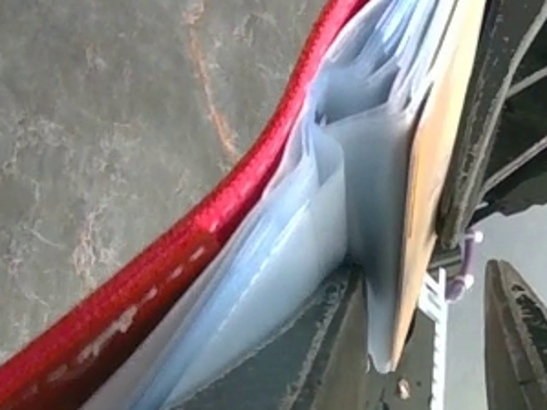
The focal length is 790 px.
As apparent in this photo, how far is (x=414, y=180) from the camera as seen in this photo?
125 millimetres

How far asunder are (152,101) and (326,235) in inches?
9.96

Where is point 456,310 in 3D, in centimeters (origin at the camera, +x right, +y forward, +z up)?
(12.5, 52.8, -7.2)

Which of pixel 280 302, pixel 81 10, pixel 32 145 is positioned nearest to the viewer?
pixel 280 302

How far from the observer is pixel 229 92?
0.408 m

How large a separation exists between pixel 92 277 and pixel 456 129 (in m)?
0.195

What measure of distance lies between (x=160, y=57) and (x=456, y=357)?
0.893ft

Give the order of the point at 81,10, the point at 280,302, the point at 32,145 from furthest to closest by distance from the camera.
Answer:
the point at 81,10 → the point at 32,145 → the point at 280,302

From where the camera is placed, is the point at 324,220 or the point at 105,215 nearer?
the point at 324,220

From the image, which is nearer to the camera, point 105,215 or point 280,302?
point 280,302

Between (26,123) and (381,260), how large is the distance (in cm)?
21.0

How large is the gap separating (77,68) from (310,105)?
0.776 feet

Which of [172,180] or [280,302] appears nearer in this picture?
[280,302]

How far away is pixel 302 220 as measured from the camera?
0.117 metres

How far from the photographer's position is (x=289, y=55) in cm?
46.6

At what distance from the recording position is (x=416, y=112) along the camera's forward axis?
0.117m

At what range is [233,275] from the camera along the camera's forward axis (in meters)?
0.110

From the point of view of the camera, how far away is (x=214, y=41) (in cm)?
41.2

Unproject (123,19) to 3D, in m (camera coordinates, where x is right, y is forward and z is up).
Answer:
(-0.064, 0.365, 0.082)

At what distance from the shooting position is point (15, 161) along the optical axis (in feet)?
0.984

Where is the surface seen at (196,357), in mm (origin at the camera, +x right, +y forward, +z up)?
(-9, 105, -19)

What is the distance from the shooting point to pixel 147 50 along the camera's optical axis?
14.59 inches

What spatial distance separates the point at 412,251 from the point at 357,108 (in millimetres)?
32
